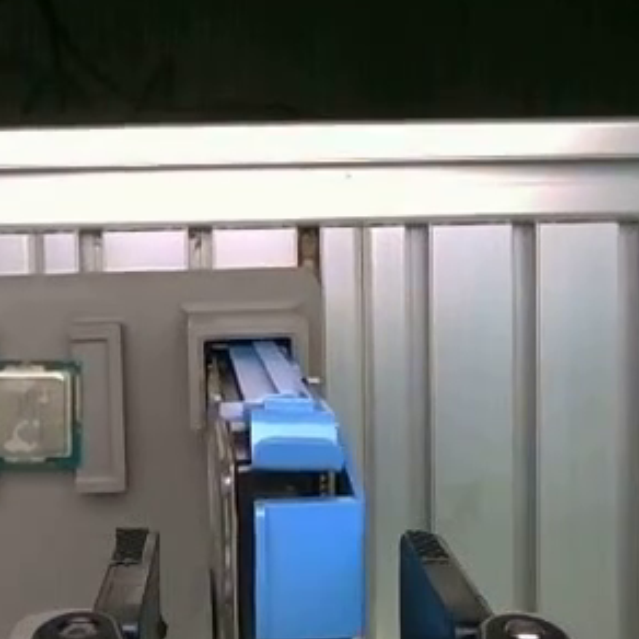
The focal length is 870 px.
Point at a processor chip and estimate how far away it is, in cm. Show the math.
Pixel: (27, 399)
Endpoints: (27, 362), (27, 465)
Span in the image = 465 - 362 = 103 px
True span ~ 3.6 cm
Distance = focal length * true span / span in the image = 870 * 3.6 / 103 = 30.4 cm
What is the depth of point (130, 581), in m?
0.13
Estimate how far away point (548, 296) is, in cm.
32.0
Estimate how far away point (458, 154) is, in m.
0.32
